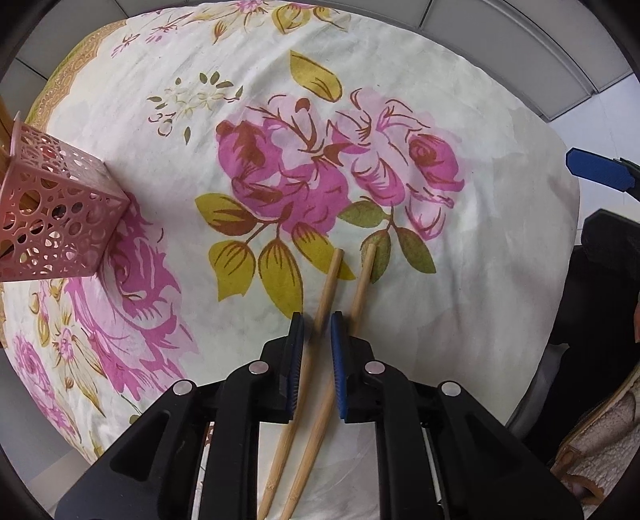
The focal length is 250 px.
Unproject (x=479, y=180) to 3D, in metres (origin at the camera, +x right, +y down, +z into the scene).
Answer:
(0.099, -0.050, 0.124)

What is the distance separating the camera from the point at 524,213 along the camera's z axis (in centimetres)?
12.3

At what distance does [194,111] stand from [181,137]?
2.0cm

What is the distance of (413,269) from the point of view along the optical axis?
126mm

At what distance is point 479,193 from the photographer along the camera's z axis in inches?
4.90

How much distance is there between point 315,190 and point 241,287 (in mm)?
64

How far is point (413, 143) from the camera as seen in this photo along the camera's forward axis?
0.412ft

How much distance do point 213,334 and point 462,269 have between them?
0.482ft

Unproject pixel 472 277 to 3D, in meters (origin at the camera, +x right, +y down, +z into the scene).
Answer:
(0.089, 0.010, 0.125)

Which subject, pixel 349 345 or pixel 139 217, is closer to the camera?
pixel 349 345

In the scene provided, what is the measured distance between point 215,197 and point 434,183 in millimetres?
125

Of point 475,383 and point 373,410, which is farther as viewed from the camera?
point 475,383

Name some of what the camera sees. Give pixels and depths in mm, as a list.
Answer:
- flowered cloth (460, 280): 125 mm

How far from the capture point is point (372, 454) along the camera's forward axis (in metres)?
0.125

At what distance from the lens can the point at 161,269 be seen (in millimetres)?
127

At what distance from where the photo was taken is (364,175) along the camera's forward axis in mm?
126

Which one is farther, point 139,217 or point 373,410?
point 139,217

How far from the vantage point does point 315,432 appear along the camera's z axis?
0.124 metres
